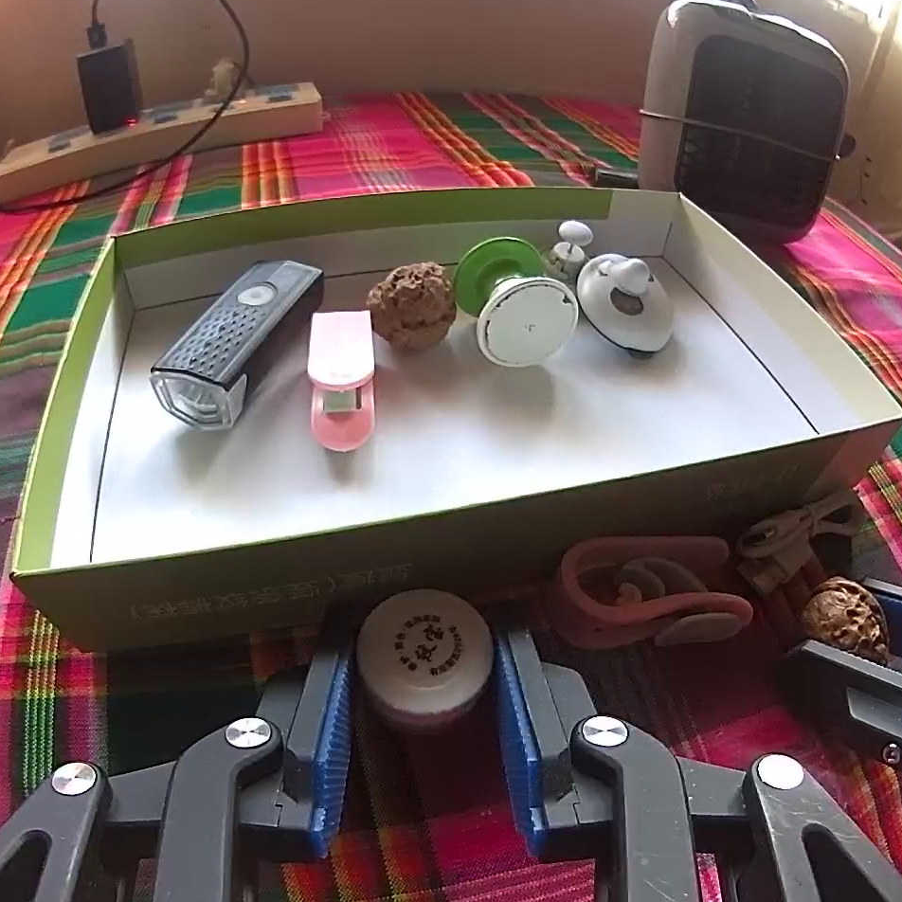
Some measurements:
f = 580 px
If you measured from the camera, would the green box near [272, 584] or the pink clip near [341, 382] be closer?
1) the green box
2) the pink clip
1)
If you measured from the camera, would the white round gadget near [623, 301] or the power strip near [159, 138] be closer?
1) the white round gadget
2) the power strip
1)
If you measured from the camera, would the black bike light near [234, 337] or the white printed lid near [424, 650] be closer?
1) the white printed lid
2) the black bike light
1)
